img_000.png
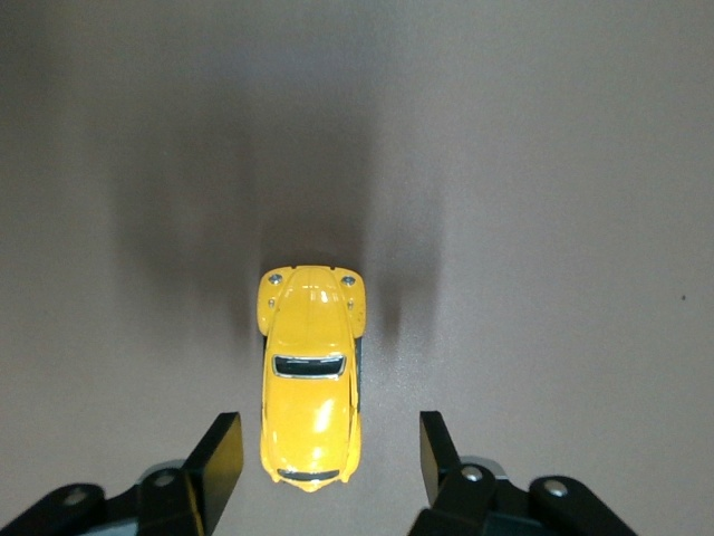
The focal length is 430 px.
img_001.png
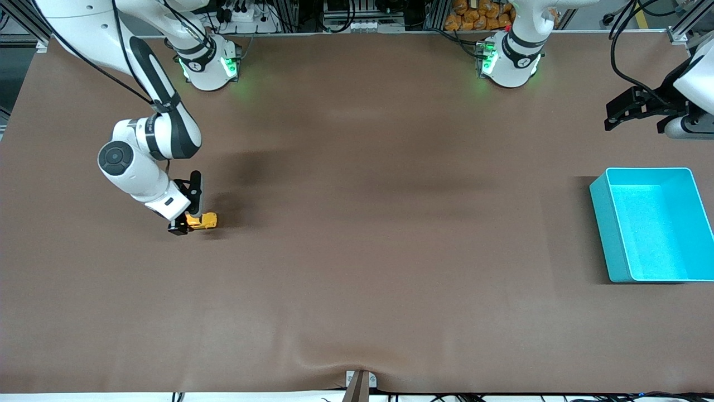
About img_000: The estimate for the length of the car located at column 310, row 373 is 3.7 inches.
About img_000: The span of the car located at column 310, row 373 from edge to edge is 1.5 inches.
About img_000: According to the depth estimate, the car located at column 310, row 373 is 6.5 inches from the camera.
